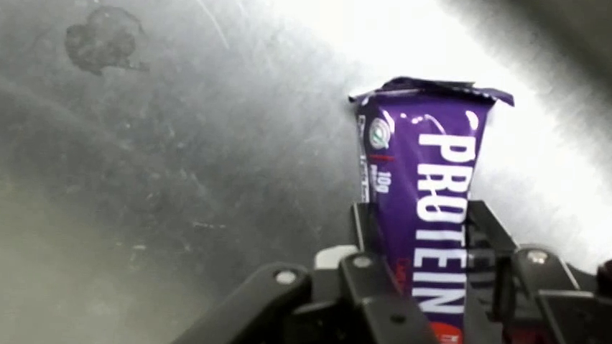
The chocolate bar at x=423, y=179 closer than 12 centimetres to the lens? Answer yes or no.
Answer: No
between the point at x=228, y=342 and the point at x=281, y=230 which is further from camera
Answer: The point at x=281, y=230 is further.
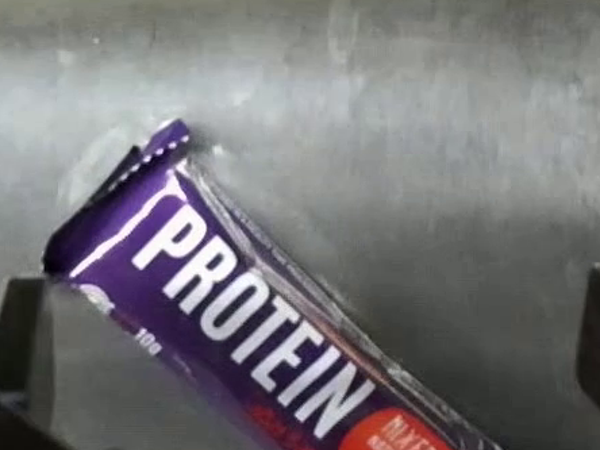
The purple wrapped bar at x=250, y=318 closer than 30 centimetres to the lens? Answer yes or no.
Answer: Yes
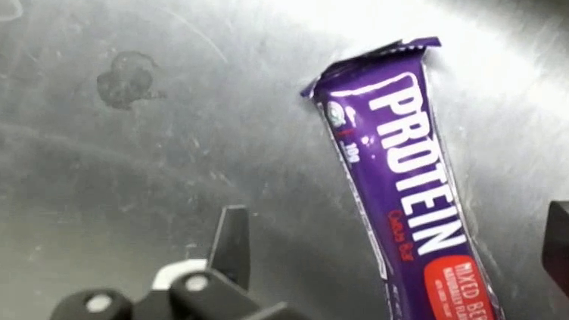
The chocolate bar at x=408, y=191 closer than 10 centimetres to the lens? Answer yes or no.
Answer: No
